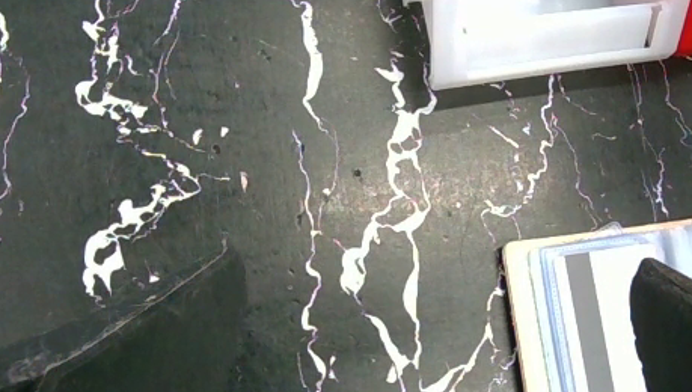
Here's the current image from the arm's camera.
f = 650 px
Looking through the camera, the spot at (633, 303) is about 14.1 cm away.
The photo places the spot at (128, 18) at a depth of 31.3 cm.
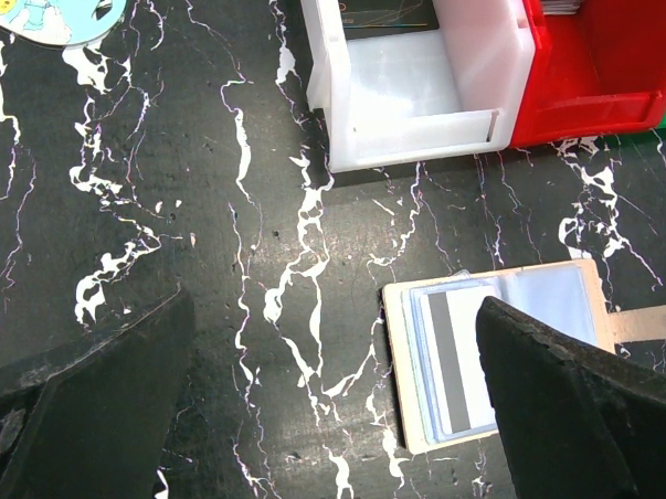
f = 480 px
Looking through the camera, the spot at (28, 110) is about 29.0 cm away.
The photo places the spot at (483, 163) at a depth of 33.8 cm.
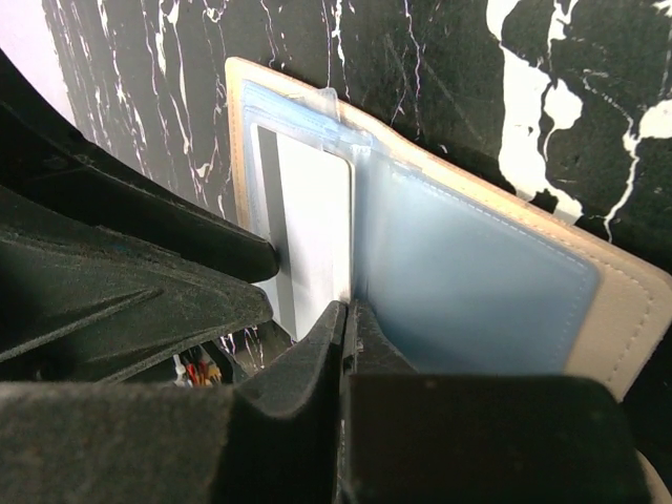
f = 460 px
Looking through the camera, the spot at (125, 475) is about 3.1 cm away.
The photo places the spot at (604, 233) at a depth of 8.2 cm.
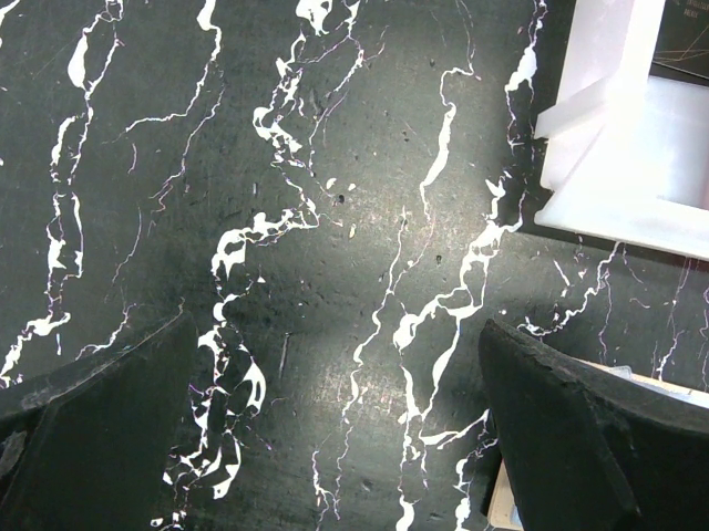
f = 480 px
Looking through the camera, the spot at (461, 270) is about 27.3 cm away.
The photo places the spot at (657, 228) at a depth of 24.7 cm.
